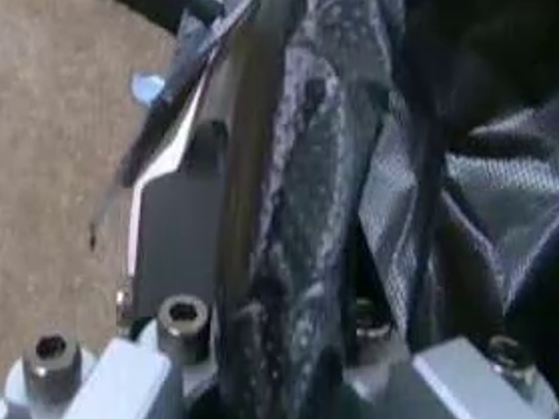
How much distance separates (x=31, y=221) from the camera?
48.5cm

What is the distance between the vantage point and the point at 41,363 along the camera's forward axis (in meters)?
0.090

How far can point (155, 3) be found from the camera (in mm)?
578

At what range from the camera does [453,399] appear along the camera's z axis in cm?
8.4

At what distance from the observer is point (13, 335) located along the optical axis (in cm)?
45.6

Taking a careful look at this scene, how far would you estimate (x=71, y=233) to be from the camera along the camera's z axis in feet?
1.649

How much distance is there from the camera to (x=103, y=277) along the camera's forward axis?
50.7 centimetres

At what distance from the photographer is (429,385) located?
0.086 m

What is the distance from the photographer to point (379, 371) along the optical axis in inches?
3.91
